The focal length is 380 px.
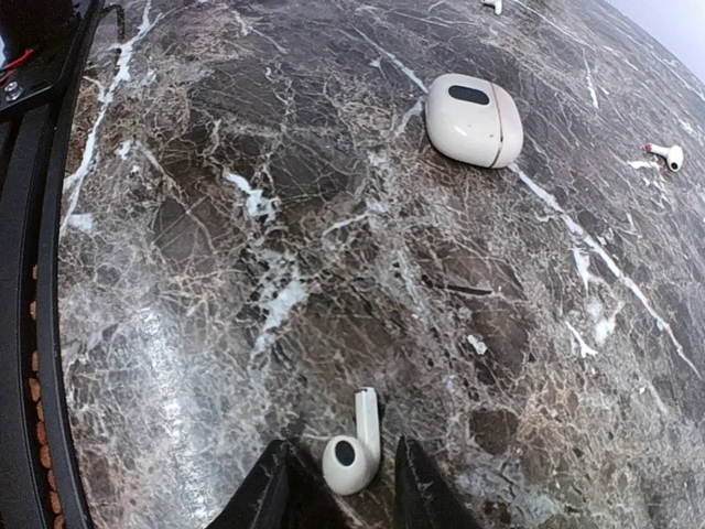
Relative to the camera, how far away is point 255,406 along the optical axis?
0.341ft

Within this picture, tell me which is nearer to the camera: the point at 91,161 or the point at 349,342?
the point at 349,342

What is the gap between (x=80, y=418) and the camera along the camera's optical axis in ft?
0.309

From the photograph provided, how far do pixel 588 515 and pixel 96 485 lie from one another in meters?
0.160

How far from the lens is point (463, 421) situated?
106 mm

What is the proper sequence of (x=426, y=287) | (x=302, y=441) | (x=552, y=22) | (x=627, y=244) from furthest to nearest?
(x=552, y=22) → (x=627, y=244) → (x=426, y=287) → (x=302, y=441)

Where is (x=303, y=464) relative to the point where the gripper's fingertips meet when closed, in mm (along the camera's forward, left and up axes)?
(3, 11, -5)

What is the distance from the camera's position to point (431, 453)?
0.101m

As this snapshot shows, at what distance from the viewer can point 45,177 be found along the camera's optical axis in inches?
5.55

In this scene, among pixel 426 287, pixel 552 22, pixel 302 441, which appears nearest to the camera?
pixel 302 441

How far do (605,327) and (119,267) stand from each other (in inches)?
7.41

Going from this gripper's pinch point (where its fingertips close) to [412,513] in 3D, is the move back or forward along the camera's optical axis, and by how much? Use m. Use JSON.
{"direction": "back", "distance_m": 0.022}

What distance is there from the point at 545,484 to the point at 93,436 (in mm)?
145

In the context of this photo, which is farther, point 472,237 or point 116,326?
point 472,237

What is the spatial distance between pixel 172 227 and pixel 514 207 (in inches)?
5.48

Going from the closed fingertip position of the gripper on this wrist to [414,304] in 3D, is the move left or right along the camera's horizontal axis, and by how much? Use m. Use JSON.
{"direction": "right", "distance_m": 0.024}

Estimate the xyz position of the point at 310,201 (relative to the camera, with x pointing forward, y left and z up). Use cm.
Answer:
(14.2, 1.2, 2.4)

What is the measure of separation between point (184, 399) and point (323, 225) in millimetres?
76

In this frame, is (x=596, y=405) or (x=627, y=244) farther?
(x=627, y=244)

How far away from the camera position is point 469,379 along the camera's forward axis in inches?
4.44

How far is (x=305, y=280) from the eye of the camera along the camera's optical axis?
125mm

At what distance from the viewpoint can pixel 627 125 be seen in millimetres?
203

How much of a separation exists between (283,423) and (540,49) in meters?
0.312

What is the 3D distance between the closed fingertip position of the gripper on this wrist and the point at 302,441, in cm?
1.4

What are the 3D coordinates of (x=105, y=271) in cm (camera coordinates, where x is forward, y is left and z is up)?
(11.9, 8.6, -0.2)

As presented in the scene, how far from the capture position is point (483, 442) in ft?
0.338

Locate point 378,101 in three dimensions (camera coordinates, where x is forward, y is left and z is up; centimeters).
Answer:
(17.6, -1.8, 8.1)
